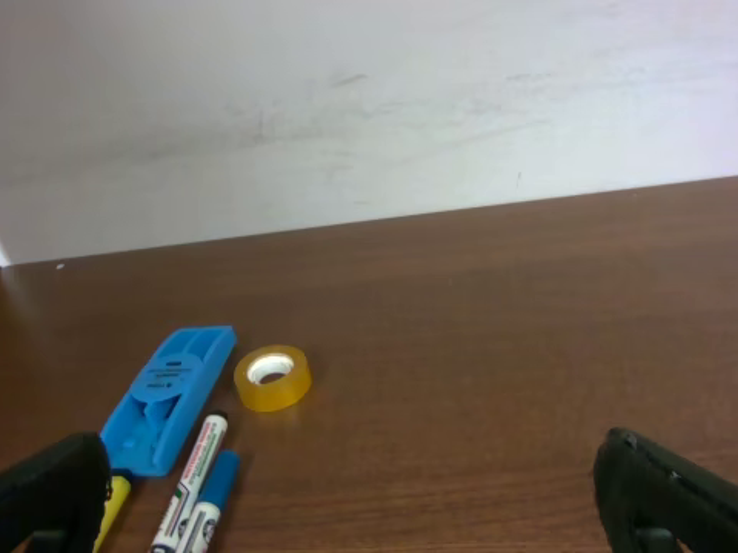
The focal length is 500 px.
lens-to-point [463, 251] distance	526 mm.
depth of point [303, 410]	357 mm.
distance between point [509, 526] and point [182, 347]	277 mm.
